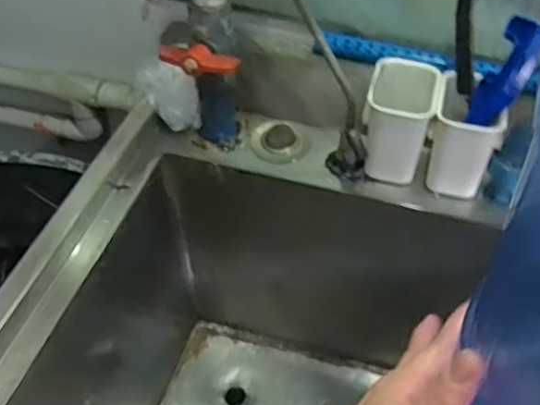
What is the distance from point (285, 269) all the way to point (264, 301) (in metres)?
0.062

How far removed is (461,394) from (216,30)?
0.497m

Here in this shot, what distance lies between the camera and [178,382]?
0.972 meters

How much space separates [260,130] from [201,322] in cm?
38.6

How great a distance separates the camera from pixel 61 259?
64.3 centimetres

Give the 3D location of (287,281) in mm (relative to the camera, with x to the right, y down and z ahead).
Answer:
(28, 127, 1006)

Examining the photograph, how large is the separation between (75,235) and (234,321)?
407 mm

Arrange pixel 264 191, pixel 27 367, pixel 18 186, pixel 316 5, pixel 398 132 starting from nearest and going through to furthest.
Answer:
pixel 27 367
pixel 398 132
pixel 316 5
pixel 18 186
pixel 264 191

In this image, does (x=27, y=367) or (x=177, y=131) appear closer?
(x=27, y=367)

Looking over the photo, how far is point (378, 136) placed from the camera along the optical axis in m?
0.673

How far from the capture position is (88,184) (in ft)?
2.244

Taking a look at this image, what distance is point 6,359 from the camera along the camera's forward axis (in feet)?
1.908

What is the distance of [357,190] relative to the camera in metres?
0.736

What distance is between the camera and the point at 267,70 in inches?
30.66

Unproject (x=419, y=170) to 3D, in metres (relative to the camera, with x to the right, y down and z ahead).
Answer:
(0.172, -0.037, 0.709)

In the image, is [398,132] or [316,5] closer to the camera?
[398,132]

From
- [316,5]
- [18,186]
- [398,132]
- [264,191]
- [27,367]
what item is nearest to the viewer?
[27,367]

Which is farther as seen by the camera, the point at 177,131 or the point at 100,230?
the point at 177,131

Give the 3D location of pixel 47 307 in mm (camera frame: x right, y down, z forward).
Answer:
(-213, 101, 625)

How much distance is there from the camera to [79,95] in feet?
3.110

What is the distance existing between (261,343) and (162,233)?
0.289 meters

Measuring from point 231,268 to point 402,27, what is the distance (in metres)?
0.459

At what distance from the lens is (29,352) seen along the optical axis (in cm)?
58.8
